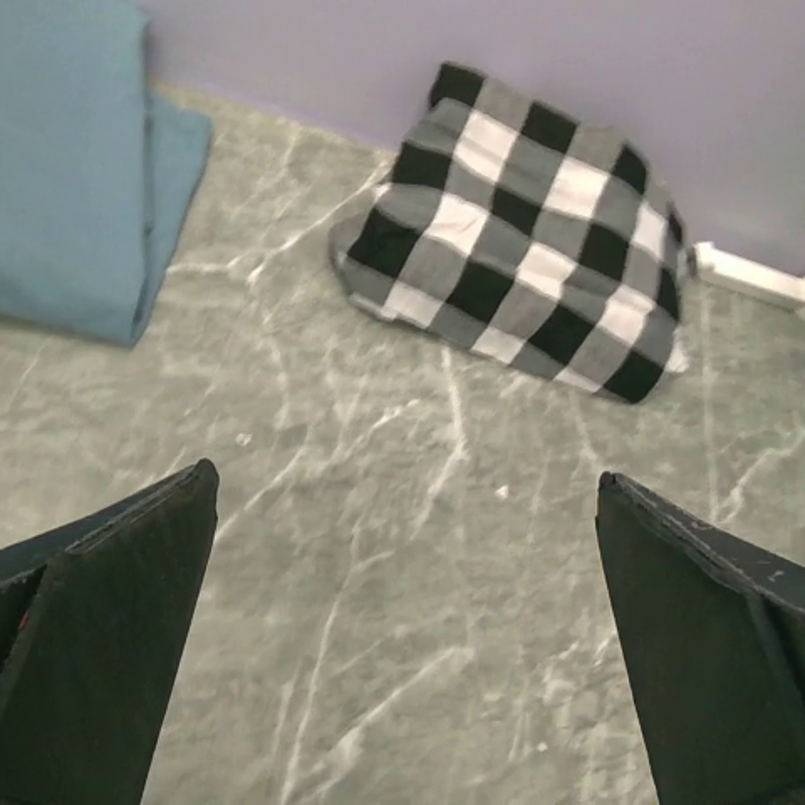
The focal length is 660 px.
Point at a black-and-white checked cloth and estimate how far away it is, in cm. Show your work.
Position in the image: (522, 233)
Endpoints: (485, 355), (582, 125)
Size in pixels = √((582 − 485)² + (355 − 125)²) = 250 px
Real size ≈ 19.0 cm
Depth = focal length × real size ÷ size in pixels = 660 × 19.0 ÷ 250 = 50.2 cm
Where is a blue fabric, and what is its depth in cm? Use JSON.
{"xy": [49, 175], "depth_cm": 37.3}
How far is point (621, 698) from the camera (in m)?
0.43
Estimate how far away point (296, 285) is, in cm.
45.2
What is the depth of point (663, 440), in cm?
54.4
